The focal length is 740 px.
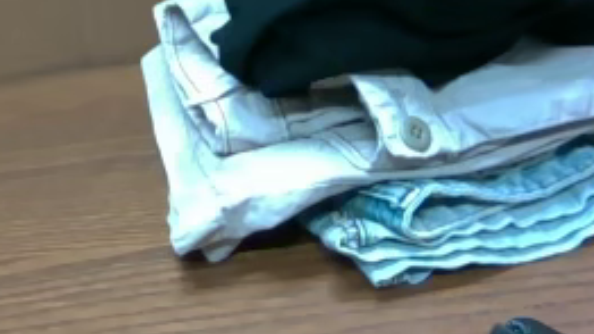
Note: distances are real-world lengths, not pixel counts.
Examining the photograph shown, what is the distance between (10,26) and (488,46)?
40.3cm

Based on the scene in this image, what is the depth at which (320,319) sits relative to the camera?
359 mm

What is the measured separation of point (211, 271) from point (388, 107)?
0.407ft

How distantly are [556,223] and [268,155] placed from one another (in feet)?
0.462

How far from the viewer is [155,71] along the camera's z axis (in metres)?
0.537

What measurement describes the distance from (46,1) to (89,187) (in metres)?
0.206

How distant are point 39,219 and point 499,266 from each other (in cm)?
25.7

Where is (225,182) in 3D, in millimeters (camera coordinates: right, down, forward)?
(-37, 8, 378)

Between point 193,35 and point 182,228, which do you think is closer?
point 182,228

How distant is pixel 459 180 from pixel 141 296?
0.165 metres

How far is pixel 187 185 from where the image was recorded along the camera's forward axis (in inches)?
16.18

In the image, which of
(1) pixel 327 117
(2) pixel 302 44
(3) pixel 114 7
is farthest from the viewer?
(3) pixel 114 7

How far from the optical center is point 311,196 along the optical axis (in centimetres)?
36.3

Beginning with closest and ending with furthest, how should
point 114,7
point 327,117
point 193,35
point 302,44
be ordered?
point 302,44 < point 327,117 < point 193,35 < point 114,7

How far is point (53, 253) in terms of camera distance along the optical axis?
41.0 centimetres

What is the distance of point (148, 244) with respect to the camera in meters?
0.412

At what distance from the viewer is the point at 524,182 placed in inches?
15.22

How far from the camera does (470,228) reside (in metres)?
0.376

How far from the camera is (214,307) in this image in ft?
1.210

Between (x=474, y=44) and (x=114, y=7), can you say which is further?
(x=114, y=7)

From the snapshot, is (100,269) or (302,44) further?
(100,269)

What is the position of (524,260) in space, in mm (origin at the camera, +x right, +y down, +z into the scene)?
(104, 42, 385)

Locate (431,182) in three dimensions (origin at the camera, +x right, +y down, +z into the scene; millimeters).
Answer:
(60, 6, 365)
